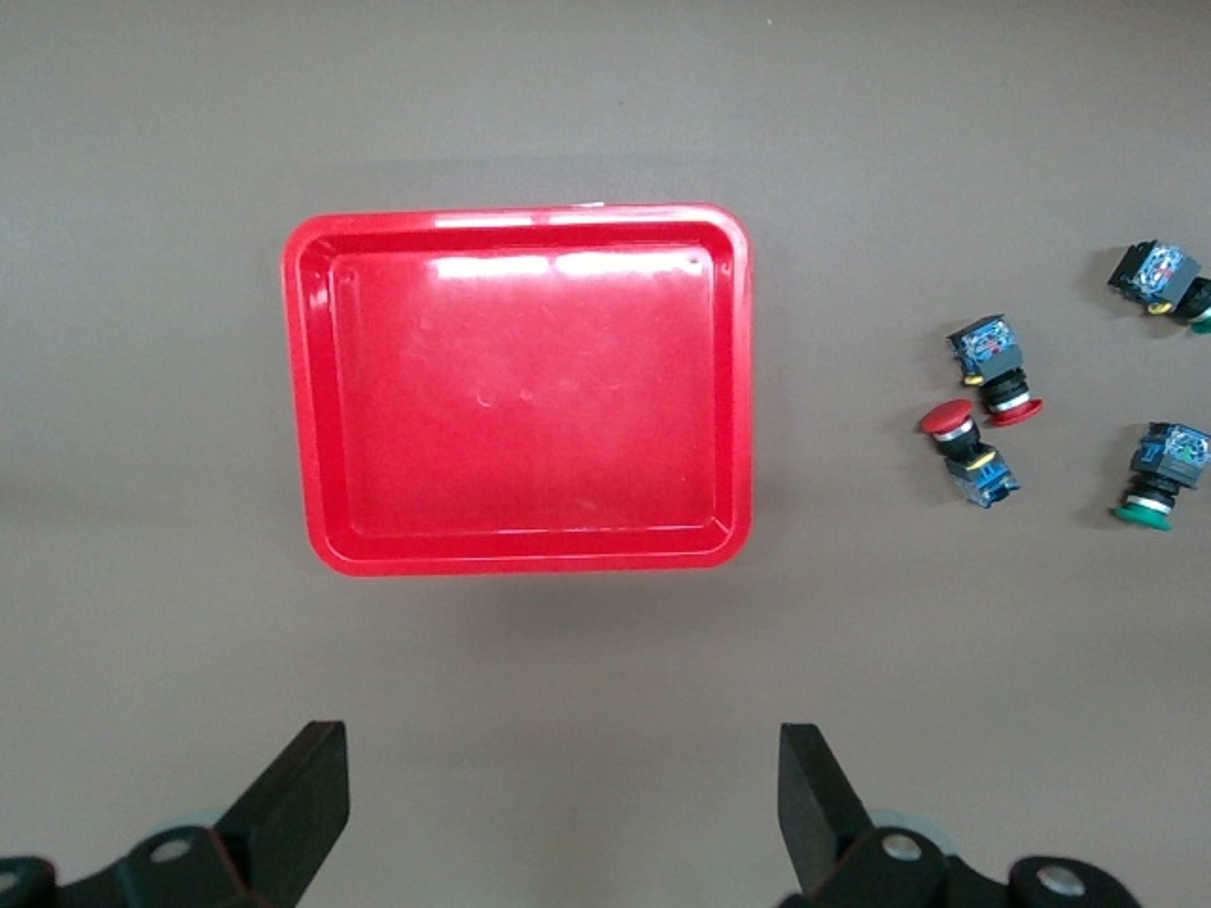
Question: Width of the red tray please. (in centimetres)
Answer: 33.3 centimetres.

